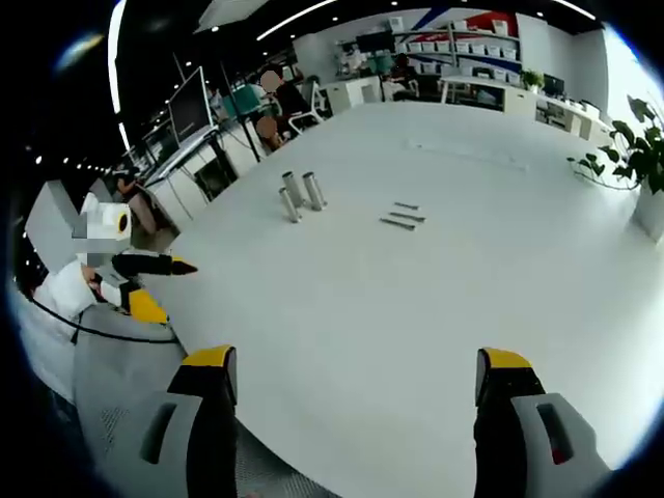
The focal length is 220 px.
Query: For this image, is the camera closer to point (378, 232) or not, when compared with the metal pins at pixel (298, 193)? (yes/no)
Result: Yes.
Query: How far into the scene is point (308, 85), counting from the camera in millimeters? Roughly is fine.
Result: 2046 millimetres.
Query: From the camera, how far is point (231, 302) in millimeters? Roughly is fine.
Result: 267 millimetres.
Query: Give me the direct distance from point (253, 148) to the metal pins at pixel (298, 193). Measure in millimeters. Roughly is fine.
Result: 1760 millimetres.
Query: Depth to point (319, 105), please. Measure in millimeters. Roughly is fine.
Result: 3033 millimetres.
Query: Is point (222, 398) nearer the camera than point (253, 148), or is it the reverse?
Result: Point (222, 398).
